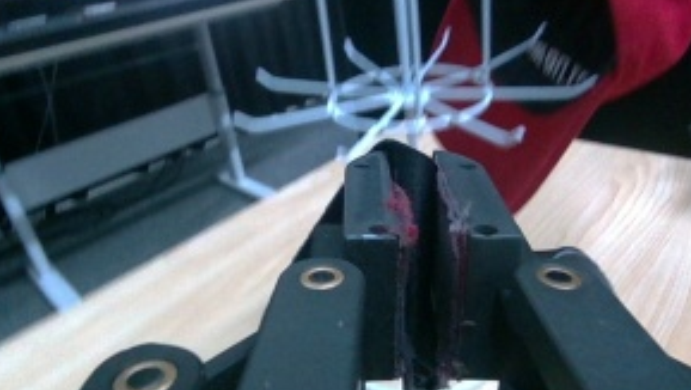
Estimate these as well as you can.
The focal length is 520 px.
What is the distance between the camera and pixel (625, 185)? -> 22.9in
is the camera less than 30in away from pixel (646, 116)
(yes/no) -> no
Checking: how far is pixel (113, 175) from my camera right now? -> 71.0in
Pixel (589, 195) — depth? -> 22.7in
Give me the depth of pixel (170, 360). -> 2.4in
